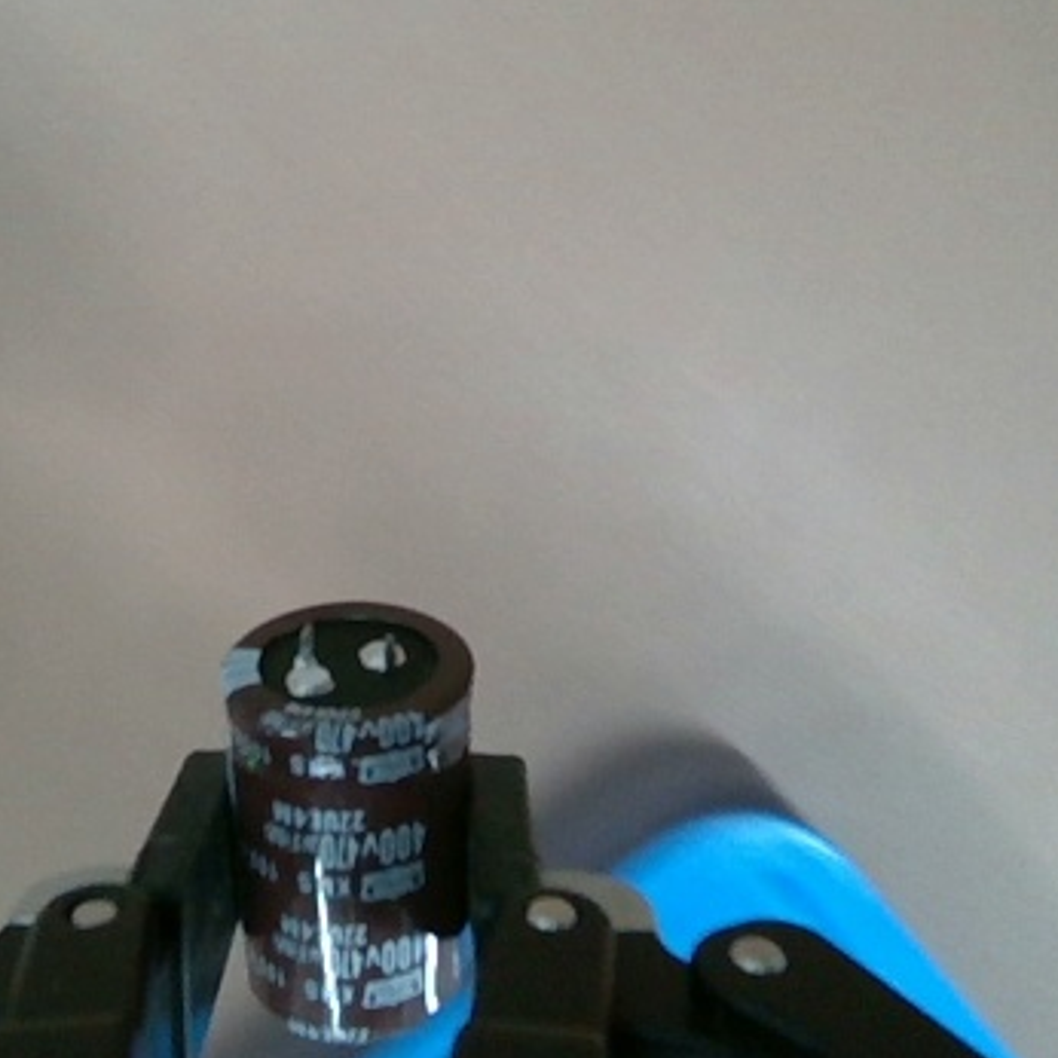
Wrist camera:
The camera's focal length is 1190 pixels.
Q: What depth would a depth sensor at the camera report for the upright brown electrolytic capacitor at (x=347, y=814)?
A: The camera is 0.135 m from the upright brown electrolytic capacitor at (x=347, y=814).
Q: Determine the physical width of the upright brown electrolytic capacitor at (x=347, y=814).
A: Approximately 0.028 m.
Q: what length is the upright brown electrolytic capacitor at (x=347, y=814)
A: Probably 0.053 m.
